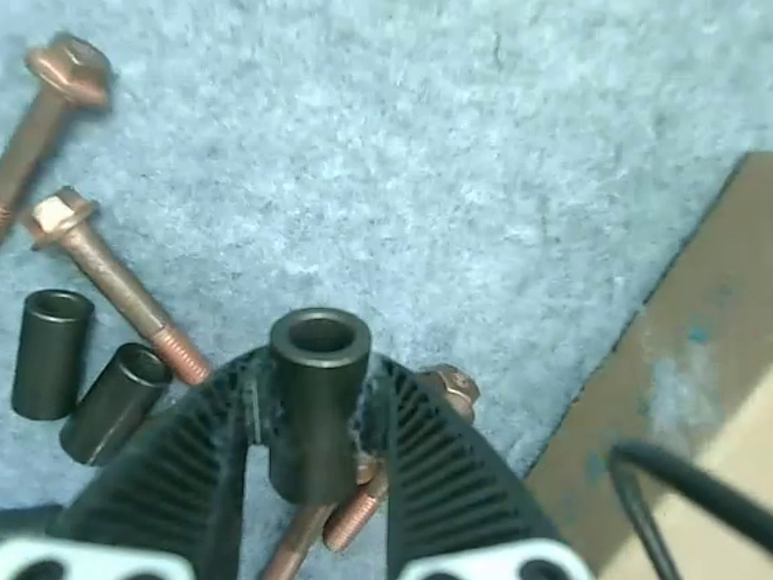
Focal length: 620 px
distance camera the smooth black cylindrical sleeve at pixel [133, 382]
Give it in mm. It's roughly 173 mm from the lens.
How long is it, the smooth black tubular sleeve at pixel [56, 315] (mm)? I'd guess 38 mm.
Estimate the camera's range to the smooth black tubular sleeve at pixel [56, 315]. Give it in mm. Maybe 171 mm.
